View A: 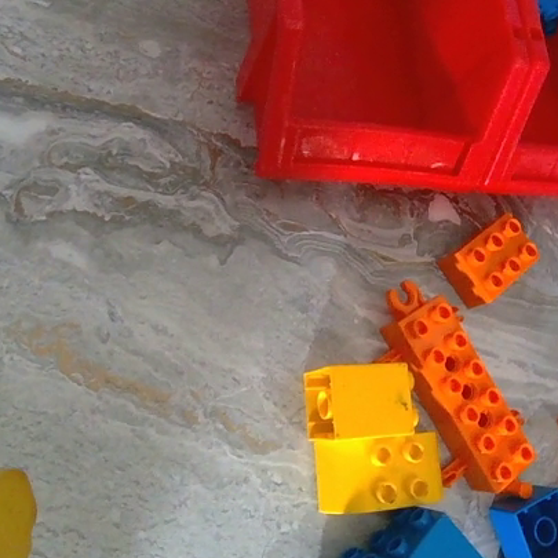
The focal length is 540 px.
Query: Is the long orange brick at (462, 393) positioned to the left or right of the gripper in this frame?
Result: Right!
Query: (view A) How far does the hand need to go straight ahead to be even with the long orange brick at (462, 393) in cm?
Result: Approx. 15.6 cm.
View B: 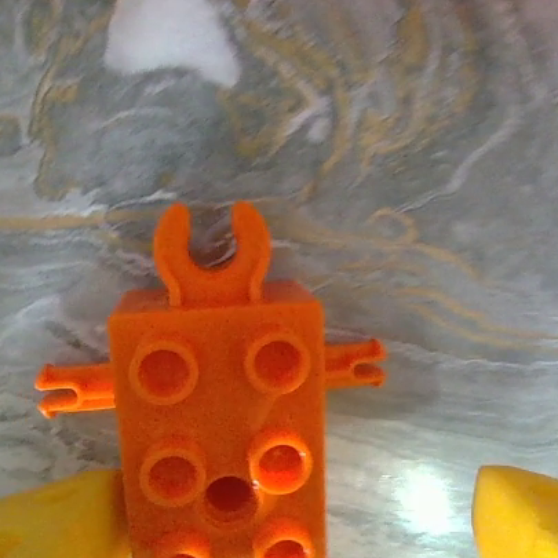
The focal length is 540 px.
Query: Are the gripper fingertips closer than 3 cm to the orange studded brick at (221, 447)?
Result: Yes.
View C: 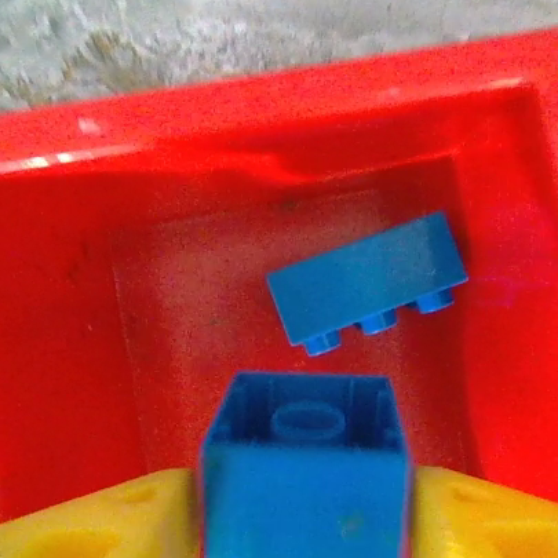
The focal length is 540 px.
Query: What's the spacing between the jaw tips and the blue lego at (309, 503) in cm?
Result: Distance is 1.4 cm.
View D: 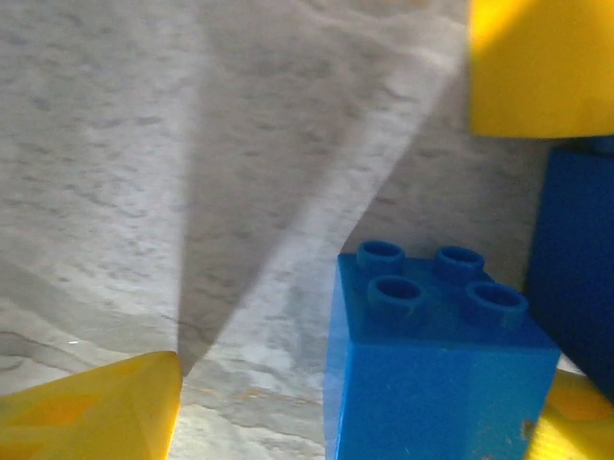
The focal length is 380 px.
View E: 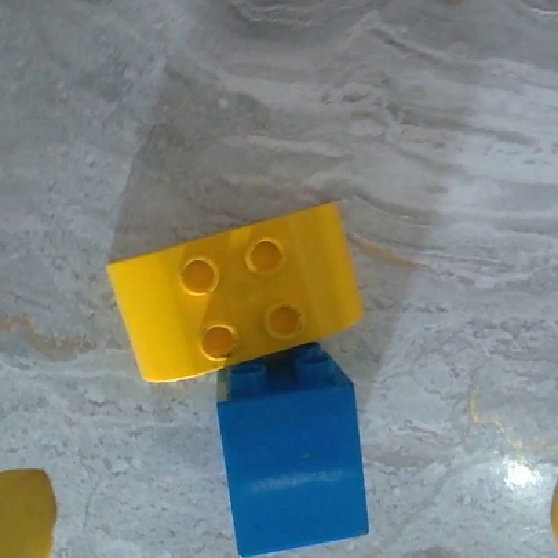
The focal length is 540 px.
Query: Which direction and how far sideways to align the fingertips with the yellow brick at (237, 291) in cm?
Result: Approximately 1.5 cm left.
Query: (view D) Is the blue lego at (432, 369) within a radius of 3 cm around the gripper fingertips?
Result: No.
